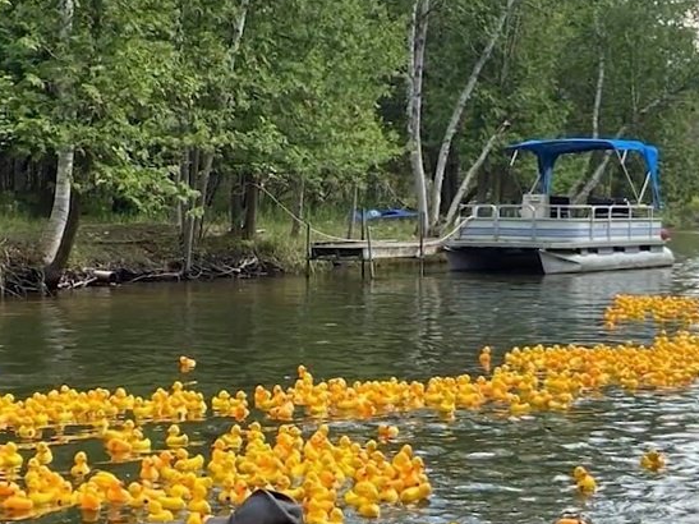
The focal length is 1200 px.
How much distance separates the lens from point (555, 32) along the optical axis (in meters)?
43.4

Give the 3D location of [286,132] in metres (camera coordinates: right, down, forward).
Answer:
(-1.63, -3.35, 31.20)

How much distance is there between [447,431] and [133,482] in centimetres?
340

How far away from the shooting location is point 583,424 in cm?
1135

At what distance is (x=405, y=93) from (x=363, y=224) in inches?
455

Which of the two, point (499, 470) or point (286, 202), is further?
point (286, 202)

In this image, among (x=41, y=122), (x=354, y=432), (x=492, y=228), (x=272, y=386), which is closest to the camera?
(x=354, y=432)

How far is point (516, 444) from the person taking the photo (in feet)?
34.1

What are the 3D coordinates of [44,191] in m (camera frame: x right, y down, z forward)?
(-8.97, -2.08, 35.21)

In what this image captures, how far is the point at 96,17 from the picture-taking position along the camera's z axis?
23582 millimetres

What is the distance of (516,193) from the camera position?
5608 centimetres

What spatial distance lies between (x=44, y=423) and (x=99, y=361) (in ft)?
13.7

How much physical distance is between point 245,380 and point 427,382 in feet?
6.72

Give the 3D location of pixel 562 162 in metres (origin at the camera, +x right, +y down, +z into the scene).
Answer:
(9.04, -4.19, 51.48)

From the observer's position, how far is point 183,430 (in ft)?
35.5

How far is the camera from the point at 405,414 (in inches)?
464

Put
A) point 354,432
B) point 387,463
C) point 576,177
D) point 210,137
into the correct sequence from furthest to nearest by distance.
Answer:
point 576,177 > point 210,137 > point 354,432 > point 387,463

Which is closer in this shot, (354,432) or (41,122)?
(354,432)

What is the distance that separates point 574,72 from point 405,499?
44287mm

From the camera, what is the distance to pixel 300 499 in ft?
26.5

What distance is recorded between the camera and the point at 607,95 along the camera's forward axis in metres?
50.5

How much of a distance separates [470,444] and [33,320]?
11.0m

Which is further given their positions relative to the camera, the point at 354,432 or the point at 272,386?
the point at 272,386
